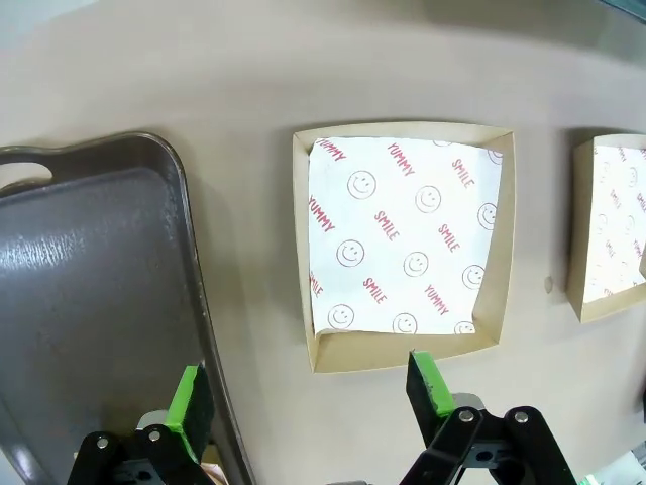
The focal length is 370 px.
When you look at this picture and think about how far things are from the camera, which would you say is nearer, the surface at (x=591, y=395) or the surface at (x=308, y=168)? the surface at (x=308, y=168)
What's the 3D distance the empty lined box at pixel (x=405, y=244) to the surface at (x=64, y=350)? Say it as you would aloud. twenty-seven centimetres
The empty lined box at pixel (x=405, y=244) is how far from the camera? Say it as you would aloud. twenty-four centimetres
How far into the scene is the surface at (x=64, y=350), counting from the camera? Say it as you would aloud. twenty-three centimetres
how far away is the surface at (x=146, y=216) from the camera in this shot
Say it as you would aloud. twenty-one centimetres
